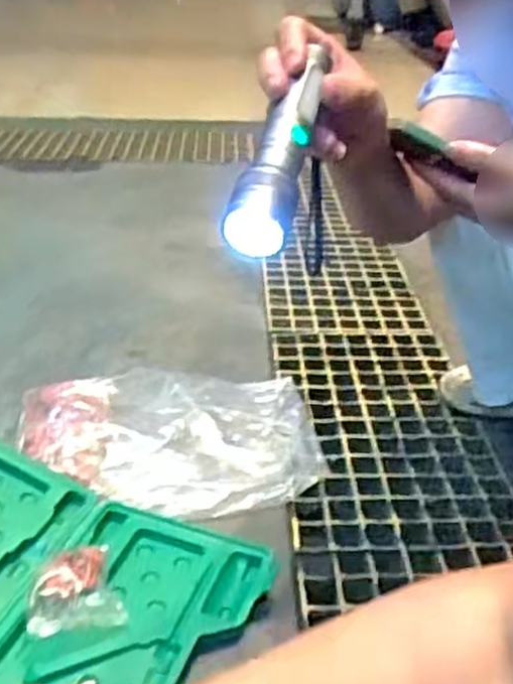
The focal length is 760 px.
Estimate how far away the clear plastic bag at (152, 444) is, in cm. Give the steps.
Opposite edges: (18, 432), (323, 456)
Real size ≈ 38.8 cm
Apparent size = sqrt((323 - 18)^2 + (456 - 432)^2) = 306 px
Depth = focal length * real size / apparent size = 760 * 38.8 / 306 = 96.4 cm
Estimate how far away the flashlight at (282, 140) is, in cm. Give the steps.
Opposite edges: (311, 44), (251, 260)
Real size ≈ 13.2 cm
Apparent size = sqrt((311 - 251)^2 + (260 - 44)^2) = 224 px
Depth = focal length * real size / apparent size = 760 * 13.2 / 224 = 44.8 cm
